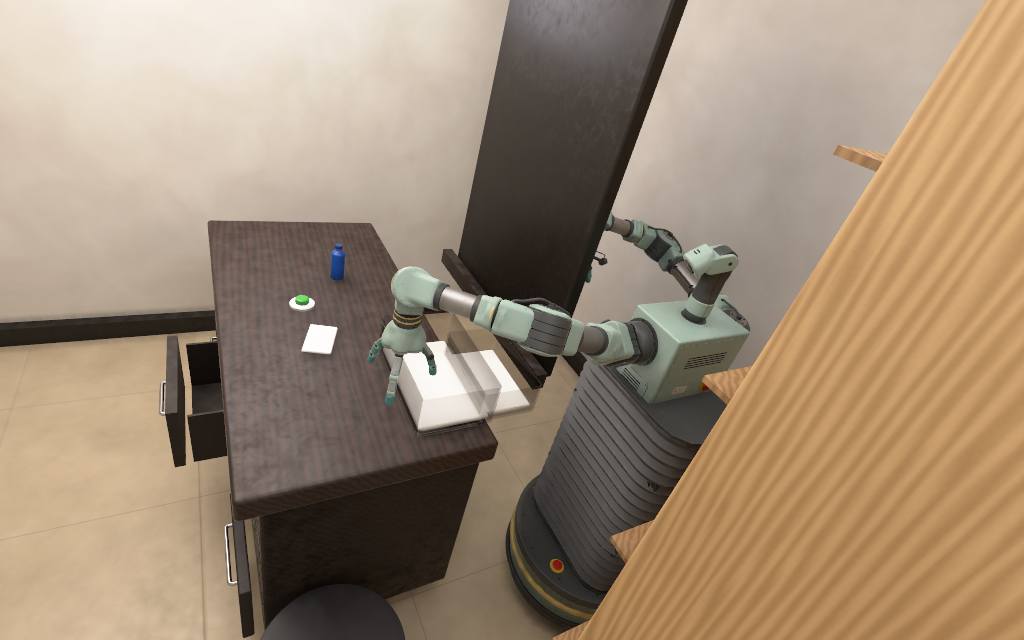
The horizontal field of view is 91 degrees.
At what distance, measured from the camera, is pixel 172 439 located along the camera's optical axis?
1.430 metres

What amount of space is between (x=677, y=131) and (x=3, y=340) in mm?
3048

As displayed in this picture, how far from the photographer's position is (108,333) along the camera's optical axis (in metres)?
2.330

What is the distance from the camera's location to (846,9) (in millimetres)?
1651

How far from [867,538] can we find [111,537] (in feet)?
6.790

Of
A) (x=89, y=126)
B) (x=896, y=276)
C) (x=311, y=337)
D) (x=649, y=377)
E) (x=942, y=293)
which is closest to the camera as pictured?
(x=942, y=293)

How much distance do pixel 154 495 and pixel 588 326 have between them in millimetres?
1695

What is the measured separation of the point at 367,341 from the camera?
1.542 meters

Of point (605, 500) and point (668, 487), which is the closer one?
point (668, 487)

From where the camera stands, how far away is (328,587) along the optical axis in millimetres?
1359

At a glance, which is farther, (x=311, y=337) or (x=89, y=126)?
(x=89, y=126)

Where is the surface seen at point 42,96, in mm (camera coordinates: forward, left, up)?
(1801, 1667, 794)

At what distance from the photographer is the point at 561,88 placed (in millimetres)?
1475

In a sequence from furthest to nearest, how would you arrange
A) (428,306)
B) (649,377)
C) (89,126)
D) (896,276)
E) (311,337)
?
(89,126), (311,337), (649,377), (428,306), (896,276)

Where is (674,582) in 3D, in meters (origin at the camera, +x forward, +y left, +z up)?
(0.741, -0.237, -0.383)

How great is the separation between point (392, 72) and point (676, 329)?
5.867 feet

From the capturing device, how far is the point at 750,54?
1.948 metres

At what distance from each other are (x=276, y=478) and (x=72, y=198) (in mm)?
1749

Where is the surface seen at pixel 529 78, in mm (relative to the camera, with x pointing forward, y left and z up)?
(1612, -56, 768)

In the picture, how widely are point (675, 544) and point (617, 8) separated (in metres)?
1.215

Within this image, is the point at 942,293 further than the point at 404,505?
No

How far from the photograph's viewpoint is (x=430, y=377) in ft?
4.734

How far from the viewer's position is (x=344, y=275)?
1814 mm
